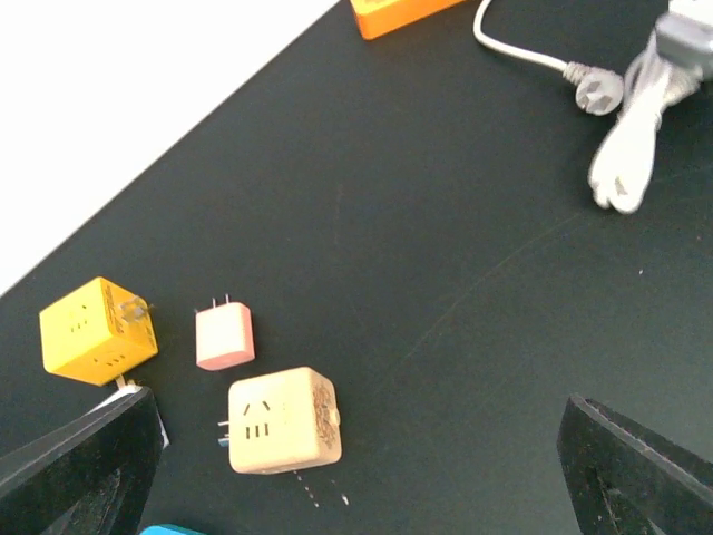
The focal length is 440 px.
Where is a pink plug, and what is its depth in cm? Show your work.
Pixel: (224, 336)
Edge pixels: (223, 303), (226, 368)
Size in pixels = sqrt((226 - 223)**2 + (368 - 303)**2) = 65 px
Physical size ~ 5.2 cm
Depth = focal length * physical size / size in pixels = 440 * 5.2 / 65 = 35.2 cm
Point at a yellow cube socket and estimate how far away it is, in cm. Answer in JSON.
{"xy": [98, 331], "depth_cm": 33.3}
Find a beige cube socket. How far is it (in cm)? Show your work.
Pixel: (284, 420)
Edge pixels: (228, 432), (338, 411)
Size in pixels = sqrt((338 - 228)**2 + (432 - 411)**2) = 112 px
Physical size ~ 7.2 cm
Depth = focal length * physical size / size in pixels = 440 * 7.2 / 112 = 28.3 cm
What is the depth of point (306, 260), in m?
0.382
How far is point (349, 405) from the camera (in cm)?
31.9
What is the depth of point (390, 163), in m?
0.403
